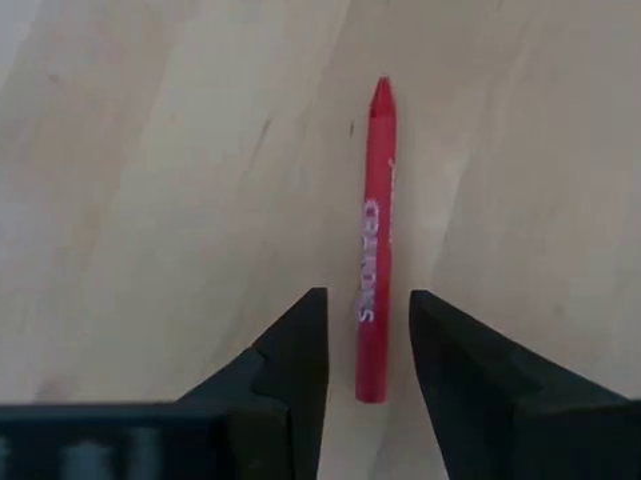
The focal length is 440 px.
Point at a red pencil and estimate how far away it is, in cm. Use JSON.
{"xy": [374, 308], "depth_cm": 11.6}
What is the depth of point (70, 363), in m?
0.12
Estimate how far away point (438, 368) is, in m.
0.09
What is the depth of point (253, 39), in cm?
13.3
